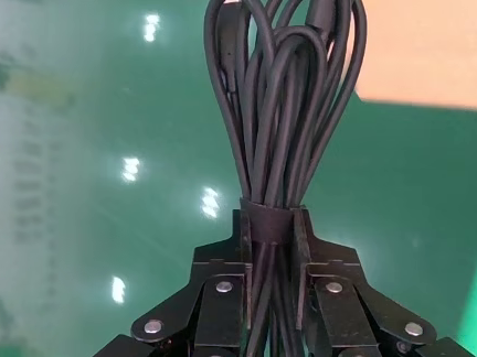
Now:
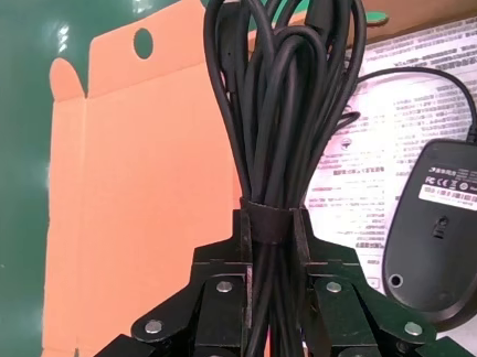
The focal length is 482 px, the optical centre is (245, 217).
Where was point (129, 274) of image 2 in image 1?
[398, 2]
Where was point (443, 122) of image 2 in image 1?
out of view
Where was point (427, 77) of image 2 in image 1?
out of view
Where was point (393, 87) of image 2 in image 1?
out of view
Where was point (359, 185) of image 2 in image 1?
out of view
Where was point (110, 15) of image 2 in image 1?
out of view
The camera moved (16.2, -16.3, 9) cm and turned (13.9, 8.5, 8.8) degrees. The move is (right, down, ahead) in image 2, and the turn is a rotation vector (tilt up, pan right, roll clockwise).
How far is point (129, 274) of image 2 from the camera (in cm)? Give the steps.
Same point in image 1: (398, 2)
Lens distortion: small
Without the rotation = (398, 2) rotated by (-13.9, -8.5, -8.8) degrees = (292, 122)
Parallax in x = 292 - 129 = 163 px
Pixels from centre = 292 - 245 = 47 px
Depth = (focal length * move right - pixels from centre * move ahead) / parallax = (482 * 16.2 - 47 * 9) / 163 = (7808.4 - 423) / 163 = 7385.4 / 163 = 45.3 cm
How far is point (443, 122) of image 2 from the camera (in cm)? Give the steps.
Same point in image 1: out of view, so can't triangulate
Depth by eye ~ 27.5 cm
